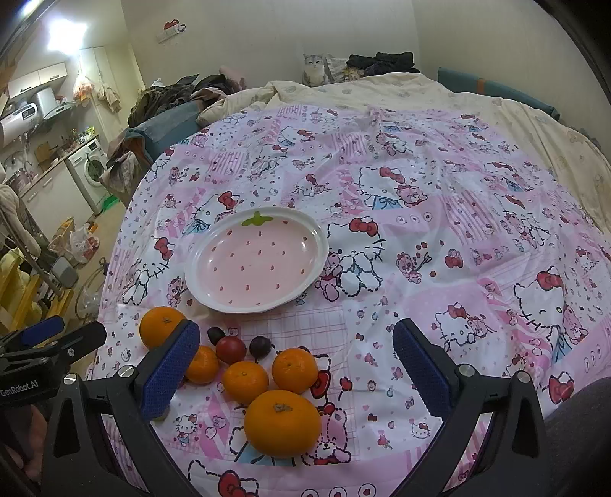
What is the depth value of pixel (438, 296)? (Unit: mm)
About 233 mm.
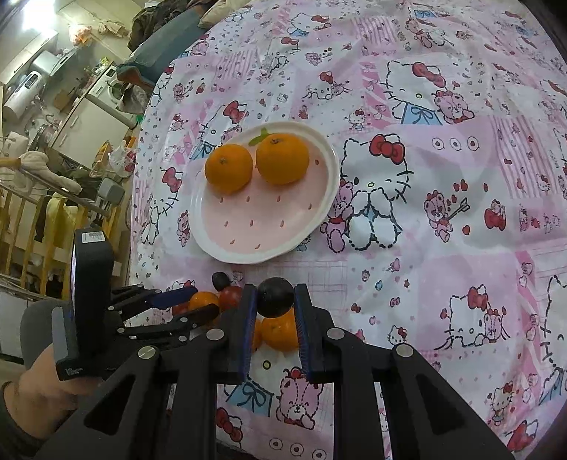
What is the depth value of pixel (179, 165)? (Unit: mm)
About 353 mm.
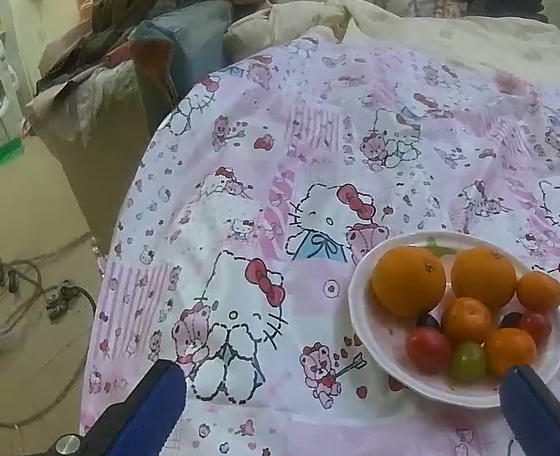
What is the depth value of pixel (400, 146)? (Unit: mm)
About 500 mm.
